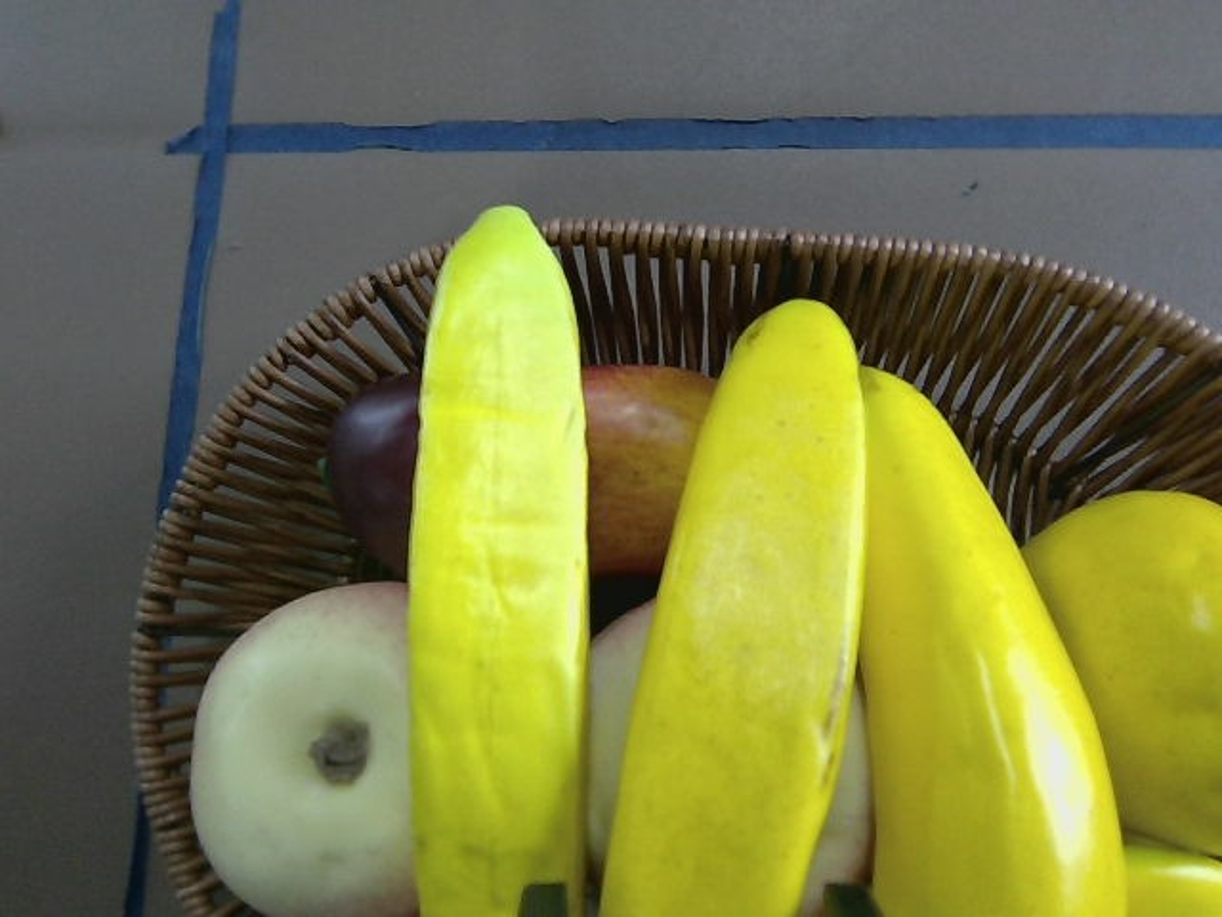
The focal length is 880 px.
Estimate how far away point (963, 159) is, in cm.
26.3
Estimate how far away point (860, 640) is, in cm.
17.6
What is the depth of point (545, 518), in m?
0.165
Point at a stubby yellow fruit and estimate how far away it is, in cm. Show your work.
Pixel: (1148, 648)
Edge pixels: (1122, 495), (1122, 828)
Span in pixels = 828 - 495 = 333 px
True span ≈ 7.0 cm
Distance from the camera = focal length * true span / span in pixels = 880 * 7.0 / 333 = 18.5 cm
